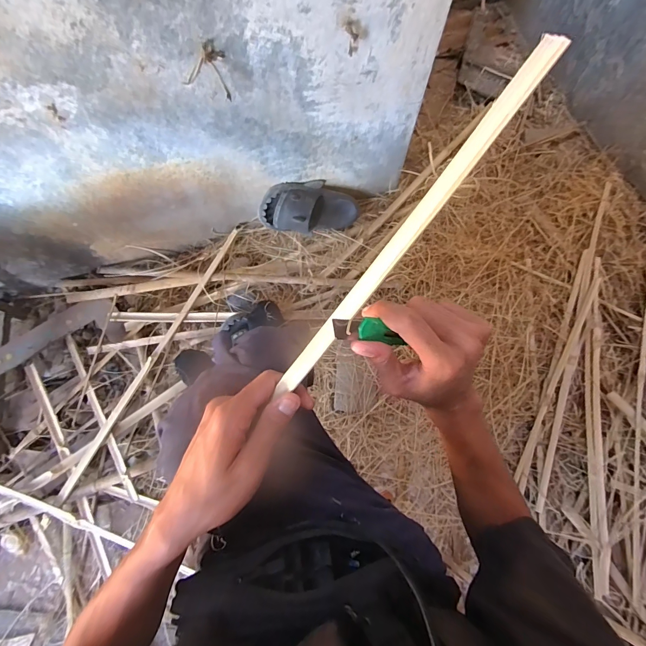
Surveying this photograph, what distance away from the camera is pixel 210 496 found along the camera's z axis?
272 mm

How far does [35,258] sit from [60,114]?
0.509 m

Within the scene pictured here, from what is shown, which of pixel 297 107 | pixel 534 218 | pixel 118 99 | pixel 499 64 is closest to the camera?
pixel 118 99

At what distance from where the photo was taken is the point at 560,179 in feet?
3.494

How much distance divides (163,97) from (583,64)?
132.4 cm

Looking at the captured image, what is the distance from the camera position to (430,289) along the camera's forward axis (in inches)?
37.51

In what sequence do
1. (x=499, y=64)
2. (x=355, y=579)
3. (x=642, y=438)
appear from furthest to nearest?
(x=499, y=64), (x=642, y=438), (x=355, y=579)

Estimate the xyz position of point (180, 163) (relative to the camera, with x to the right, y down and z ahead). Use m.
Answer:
(-0.317, -0.354, 0.793)

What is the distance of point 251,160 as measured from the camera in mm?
833

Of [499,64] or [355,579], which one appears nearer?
[355,579]

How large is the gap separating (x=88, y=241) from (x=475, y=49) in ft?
4.424

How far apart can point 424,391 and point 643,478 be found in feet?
3.042

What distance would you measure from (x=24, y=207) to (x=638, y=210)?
1571 mm

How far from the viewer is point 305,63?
0.655m

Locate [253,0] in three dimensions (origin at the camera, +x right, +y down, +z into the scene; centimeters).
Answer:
(-10.5, -48.9, 54.2)

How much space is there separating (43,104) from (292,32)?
43.8 centimetres

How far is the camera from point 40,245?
92.9 cm

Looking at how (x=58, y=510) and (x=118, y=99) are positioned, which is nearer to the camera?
(x=118, y=99)

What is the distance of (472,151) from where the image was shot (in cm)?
22.3

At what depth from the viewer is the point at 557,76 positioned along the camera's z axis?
125.1 cm

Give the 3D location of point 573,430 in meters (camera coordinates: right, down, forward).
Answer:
(0.636, 0.272, 0.905)

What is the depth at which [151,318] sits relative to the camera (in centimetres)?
100.5

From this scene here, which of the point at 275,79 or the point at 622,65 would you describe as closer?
the point at 275,79
